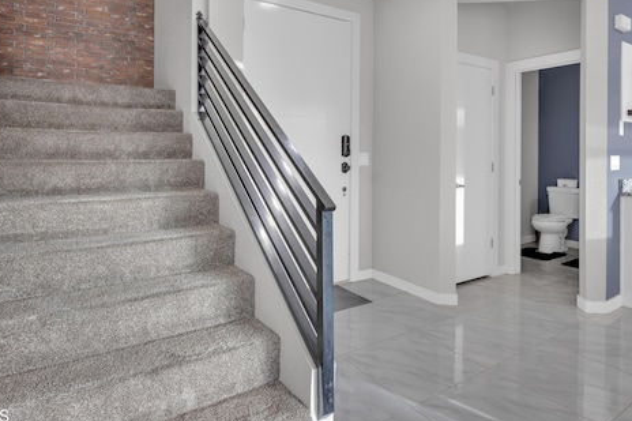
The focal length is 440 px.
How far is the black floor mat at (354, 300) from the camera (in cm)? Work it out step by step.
Edges: (333, 300), (371, 300)
Real span ~ 30.3 cm
Span in the image = 371 - 333 = 38 px
Distance = focal length * real span / span in the image = 440 * 30.3 / 38 = 350.8 cm
